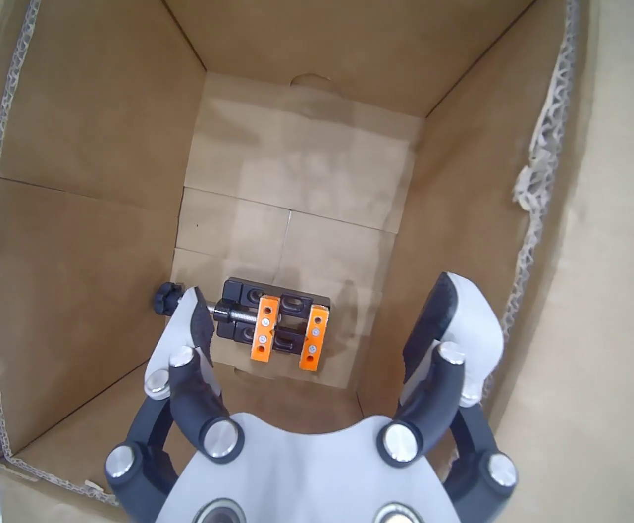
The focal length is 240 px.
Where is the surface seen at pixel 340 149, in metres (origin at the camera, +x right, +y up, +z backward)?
(0.027, 0.118, -0.248)

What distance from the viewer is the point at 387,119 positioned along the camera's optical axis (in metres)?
0.244

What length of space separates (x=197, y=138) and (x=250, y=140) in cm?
5.6

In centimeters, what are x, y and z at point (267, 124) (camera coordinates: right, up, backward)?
(-4.8, 14.4, -24.3)

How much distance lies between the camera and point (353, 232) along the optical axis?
0.256 m

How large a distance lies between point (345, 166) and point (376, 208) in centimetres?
5.5

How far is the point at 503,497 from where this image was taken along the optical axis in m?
0.063

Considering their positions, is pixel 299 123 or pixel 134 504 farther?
pixel 299 123

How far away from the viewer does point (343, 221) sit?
255 millimetres

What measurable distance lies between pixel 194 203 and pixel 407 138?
0.772 ft

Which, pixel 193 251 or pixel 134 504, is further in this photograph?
pixel 193 251

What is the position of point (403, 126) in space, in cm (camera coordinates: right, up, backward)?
(9.4, 14.4, -24.5)

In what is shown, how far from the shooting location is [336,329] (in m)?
0.265

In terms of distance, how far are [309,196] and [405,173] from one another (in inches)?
4.10

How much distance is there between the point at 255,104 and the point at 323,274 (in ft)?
0.632

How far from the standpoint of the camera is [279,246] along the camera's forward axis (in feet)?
0.845

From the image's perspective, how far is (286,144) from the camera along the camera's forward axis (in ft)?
0.807

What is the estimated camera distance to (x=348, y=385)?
10.54 inches

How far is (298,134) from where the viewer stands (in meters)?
0.245

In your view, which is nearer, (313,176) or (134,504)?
(134,504)
